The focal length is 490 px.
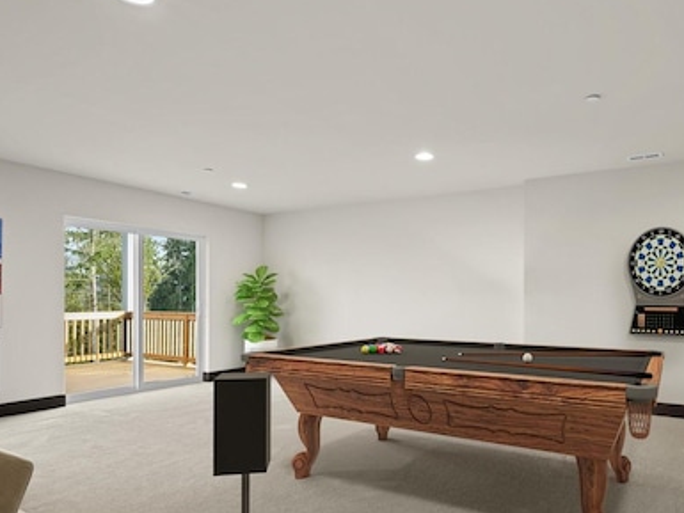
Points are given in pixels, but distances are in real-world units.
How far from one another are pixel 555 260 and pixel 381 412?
3.22m

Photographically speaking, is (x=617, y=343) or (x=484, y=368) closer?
(x=484, y=368)

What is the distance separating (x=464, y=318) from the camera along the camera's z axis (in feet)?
19.3

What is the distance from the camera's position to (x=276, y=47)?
2.83 m

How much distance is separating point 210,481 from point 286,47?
2.63 m

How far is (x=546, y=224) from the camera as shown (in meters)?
5.12

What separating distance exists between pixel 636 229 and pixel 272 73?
3.71 metres

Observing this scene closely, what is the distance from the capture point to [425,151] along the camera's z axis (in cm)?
451

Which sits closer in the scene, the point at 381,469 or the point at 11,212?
the point at 381,469

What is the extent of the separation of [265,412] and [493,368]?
4.58 ft

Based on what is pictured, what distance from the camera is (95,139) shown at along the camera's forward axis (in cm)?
462

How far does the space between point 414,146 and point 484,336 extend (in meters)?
2.59

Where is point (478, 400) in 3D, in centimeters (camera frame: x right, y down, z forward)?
(69, 72, 230)

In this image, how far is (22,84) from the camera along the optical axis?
3544mm

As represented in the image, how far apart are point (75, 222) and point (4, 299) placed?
1120 mm

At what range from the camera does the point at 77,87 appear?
3545 mm

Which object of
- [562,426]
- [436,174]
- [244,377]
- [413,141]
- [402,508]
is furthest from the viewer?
[436,174]

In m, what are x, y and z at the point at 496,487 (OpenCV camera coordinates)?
(0.95, 1.42, 2.75)

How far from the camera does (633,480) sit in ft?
8.95

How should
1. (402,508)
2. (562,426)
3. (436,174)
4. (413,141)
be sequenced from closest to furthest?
(562,426) → (402,508) → (413,141) → (436,174)

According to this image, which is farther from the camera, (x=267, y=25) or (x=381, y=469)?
(x=381, y=469)

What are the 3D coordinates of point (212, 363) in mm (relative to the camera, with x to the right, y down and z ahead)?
(-1774, 1546, 7204)

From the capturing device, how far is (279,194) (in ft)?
21.5
